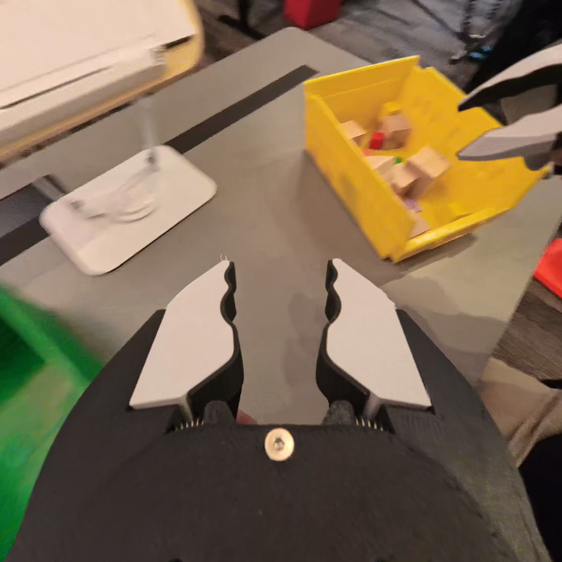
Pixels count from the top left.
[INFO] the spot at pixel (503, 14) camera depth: 84.1 in.
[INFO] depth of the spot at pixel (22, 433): 10.0 in.
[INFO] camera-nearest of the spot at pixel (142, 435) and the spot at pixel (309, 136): The spot at pixel (142, 435).
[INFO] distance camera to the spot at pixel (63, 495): 1.8 in.
